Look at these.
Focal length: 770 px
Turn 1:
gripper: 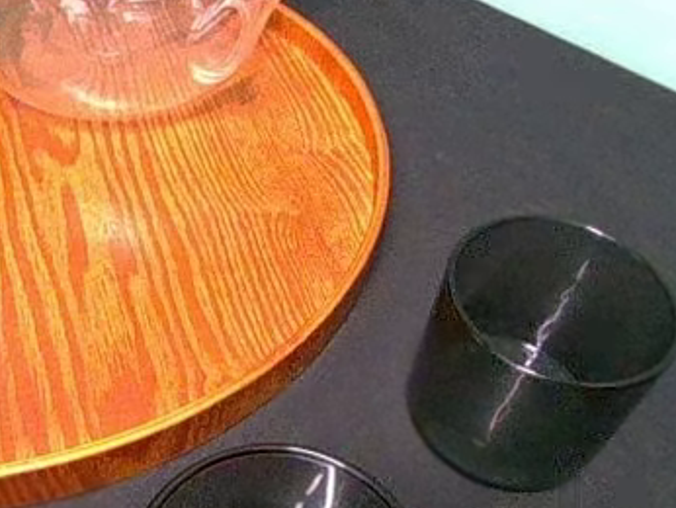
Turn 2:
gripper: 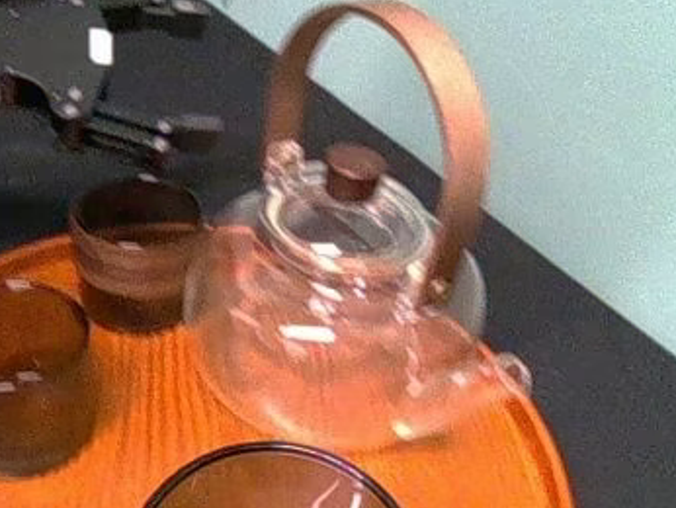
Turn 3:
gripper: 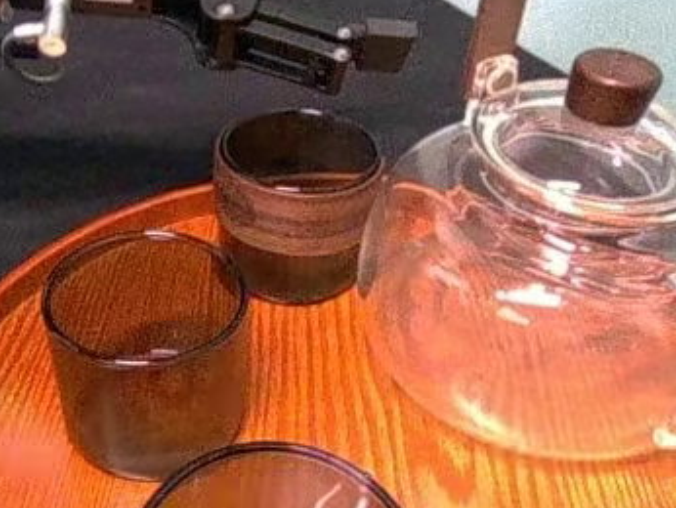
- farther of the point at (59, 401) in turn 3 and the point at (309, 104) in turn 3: The point at (309, 104) in turn 3.
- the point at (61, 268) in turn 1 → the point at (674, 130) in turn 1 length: 28.9 centimeters.
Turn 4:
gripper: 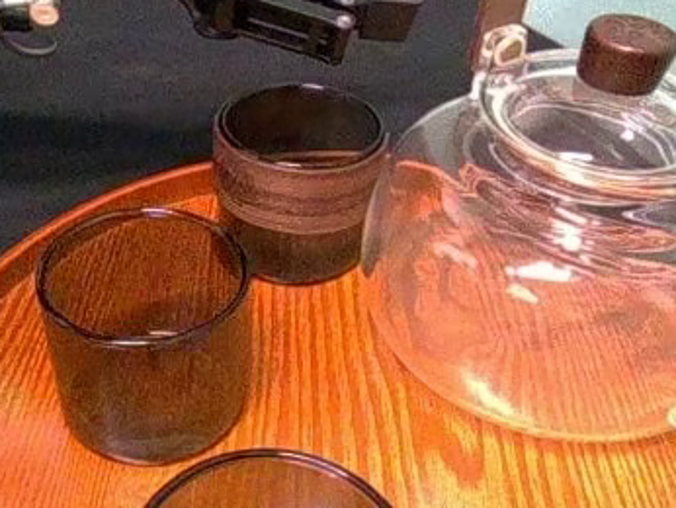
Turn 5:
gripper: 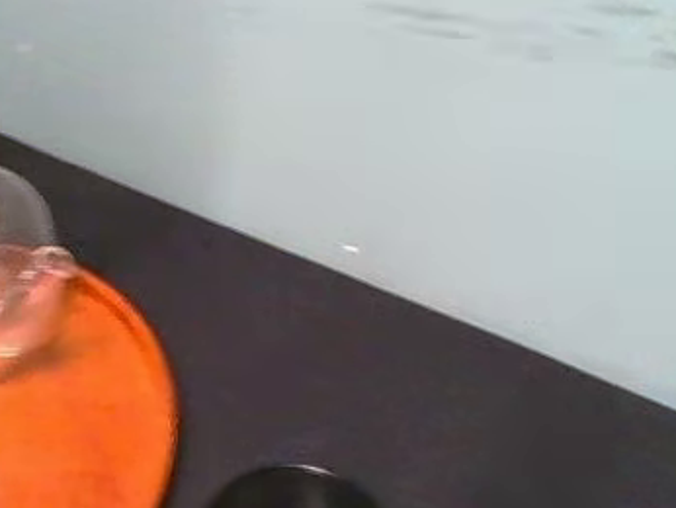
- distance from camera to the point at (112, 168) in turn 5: 57.2 centimeters.
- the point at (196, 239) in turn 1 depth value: 29.7 centimeters.
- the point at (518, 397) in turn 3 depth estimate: 25.4 centimeters.
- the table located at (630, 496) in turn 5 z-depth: 35.1 centimeters.
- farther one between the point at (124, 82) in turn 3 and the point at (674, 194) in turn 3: The point at (124, 82) in turn 3.
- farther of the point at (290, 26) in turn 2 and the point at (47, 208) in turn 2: The point at (290, 26) in turn 2.
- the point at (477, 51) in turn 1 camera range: 42.3 centimeters.
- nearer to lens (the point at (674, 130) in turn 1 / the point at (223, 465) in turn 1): The point at (223, 465) in turn 1.
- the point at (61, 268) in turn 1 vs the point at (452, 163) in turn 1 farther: The point at (452, 163) in turn 1.
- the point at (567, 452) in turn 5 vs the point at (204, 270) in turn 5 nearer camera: The point at (567, 452) in turn 5.
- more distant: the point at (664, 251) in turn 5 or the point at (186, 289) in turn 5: The point at (186, 289) in turn 5.
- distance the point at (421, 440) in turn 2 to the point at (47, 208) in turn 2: 28.3 centimeters.
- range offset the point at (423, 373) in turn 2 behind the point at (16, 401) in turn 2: 4.3 centimeters.
